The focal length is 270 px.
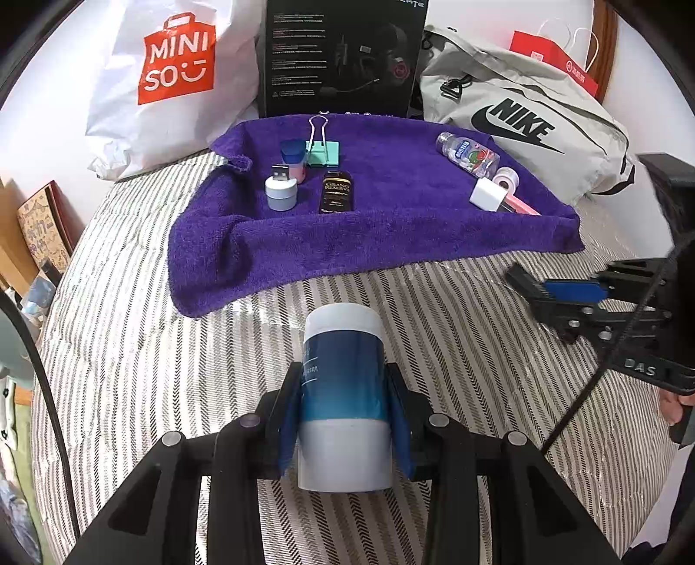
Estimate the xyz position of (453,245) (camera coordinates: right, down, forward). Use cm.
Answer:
(7.6, -3.8, 16.9)

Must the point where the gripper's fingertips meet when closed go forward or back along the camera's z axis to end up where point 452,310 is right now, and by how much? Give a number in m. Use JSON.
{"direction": "forward", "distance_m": 0.026}

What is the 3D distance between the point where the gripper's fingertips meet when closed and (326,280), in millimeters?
59

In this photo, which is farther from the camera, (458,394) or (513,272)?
(513,272)

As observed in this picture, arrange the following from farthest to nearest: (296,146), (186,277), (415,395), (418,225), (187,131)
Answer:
(187,131) > (296,146) > (418,225) > (186,277) > (415,395)

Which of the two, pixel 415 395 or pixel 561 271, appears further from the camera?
pixel 561 271

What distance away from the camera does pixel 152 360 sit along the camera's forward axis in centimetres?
12.2

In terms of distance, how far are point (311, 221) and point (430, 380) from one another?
105mm

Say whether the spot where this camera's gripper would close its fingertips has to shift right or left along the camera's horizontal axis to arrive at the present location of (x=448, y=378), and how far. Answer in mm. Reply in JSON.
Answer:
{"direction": "right", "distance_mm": 57}

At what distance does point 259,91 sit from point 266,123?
0.263 feet

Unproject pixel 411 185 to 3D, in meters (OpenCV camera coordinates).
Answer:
(0.064, -0.109, 0.229)

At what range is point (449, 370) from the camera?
134 millimetres

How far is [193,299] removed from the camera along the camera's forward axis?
5.09 inches

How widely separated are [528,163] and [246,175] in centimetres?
37.5

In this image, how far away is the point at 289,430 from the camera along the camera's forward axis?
0.082 metres

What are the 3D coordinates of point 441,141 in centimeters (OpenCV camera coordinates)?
(12.1, -19.9, 27.1)

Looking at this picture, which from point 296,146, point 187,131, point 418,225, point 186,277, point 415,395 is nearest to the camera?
point 415,395

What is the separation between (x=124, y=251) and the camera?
0.167 metres

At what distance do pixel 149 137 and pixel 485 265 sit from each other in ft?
1.189

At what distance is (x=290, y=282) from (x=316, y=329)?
2.39 inches

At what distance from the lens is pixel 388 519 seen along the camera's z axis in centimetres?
8.9

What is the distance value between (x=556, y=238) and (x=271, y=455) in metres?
0.281

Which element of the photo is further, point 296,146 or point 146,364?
point 296,146

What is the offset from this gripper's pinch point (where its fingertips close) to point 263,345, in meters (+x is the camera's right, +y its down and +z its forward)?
(-0.042, -0.012, 0.005)

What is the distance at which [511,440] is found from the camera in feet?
0.205

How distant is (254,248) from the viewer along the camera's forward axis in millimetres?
138

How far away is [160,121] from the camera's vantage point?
18.7 centimetres
